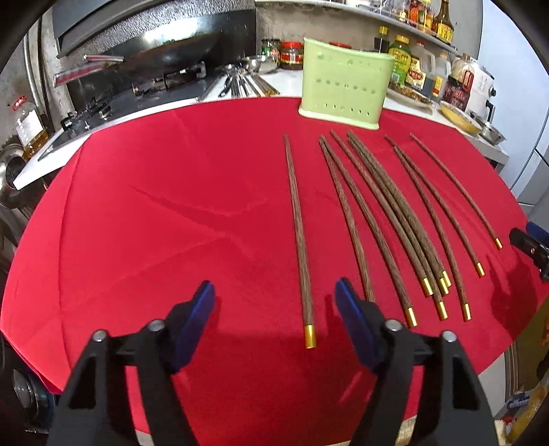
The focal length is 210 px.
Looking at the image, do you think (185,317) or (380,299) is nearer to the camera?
(185,317)

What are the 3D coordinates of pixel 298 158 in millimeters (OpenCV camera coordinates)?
(29, -85, 237)

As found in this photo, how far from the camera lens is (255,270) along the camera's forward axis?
0.506ft

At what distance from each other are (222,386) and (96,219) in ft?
0.74

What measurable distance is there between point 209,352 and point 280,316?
54 mm

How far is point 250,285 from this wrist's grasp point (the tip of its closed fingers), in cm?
2.4

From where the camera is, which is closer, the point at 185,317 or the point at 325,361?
the point at 185,317

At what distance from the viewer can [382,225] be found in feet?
0.59

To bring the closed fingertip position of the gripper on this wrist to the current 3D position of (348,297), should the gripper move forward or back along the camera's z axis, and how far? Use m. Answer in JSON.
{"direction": "back", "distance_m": 0.035}

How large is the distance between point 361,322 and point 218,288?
0.10 meters

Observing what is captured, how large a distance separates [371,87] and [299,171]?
19.6 centimetres

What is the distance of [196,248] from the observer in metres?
0.17

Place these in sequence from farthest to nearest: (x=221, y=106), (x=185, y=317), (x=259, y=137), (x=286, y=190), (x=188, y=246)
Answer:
1. (x=221, y=106)
2. (x=259, y=137)
3. (x=286, y=190)
4. (x=188, y=246)
5. (x=185, y=317)

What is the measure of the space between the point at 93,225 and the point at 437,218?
38.7 cm

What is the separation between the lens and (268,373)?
0.11m

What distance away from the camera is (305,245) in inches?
6.51

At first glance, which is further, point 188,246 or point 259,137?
point 259,137

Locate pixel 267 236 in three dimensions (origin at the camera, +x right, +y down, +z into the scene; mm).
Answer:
(-6, 5, 172)

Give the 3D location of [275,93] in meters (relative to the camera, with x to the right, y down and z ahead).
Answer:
(0.003, -0.302, 0.393)

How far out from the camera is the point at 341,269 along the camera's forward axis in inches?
6.07

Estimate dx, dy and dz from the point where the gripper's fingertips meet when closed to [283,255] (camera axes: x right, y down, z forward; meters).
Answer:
(0.008, -0.016, 0.032)

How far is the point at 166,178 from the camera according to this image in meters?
0.22

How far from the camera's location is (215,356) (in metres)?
0.12

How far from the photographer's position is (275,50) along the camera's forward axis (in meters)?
0.54

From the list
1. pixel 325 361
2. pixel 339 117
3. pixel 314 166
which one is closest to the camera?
pixel 325 361

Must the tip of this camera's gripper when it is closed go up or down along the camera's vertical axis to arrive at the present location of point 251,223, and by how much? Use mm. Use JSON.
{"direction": "up", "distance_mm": 41}

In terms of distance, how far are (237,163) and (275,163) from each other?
42mm
